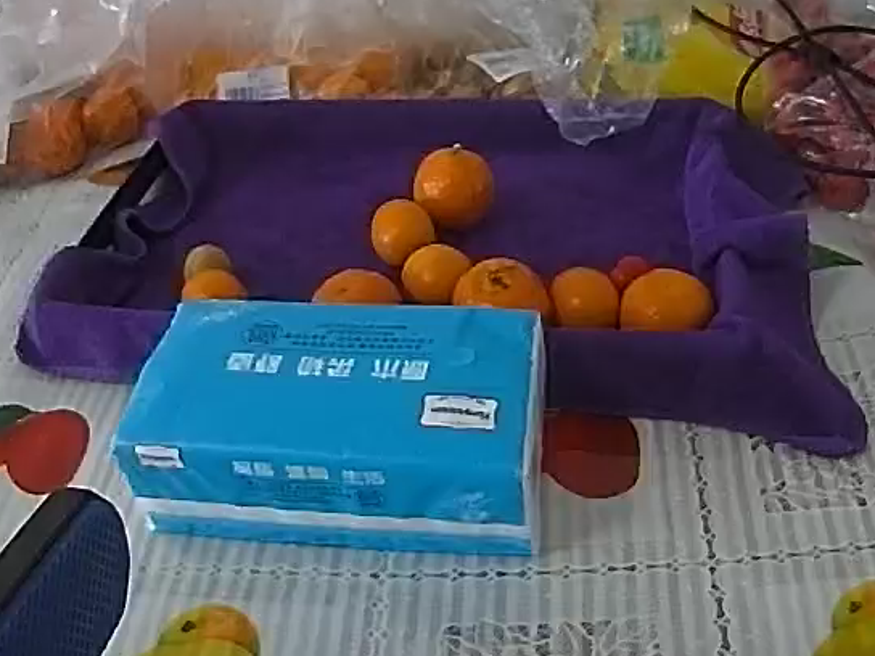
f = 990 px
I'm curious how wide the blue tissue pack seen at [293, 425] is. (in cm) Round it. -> 9 centimetres
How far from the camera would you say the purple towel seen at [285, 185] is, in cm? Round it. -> 57 centimetres
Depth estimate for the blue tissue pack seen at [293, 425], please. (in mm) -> 336 millimetres
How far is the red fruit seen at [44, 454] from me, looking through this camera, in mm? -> 397 millimetres
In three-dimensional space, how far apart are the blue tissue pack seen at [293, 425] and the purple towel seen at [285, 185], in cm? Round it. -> 26 centimetres
